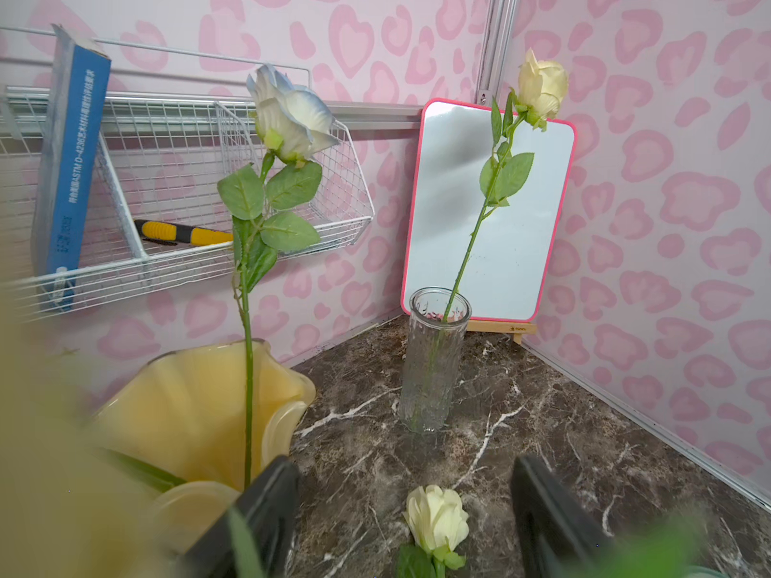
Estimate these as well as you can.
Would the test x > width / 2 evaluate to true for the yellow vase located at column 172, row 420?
no
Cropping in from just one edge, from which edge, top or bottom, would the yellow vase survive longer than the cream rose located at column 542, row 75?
top
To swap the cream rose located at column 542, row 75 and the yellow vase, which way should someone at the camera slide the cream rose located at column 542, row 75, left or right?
left
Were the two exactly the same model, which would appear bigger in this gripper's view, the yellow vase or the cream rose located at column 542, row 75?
the yellow vase
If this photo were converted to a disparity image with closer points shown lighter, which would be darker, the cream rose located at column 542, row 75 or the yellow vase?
the cream rose
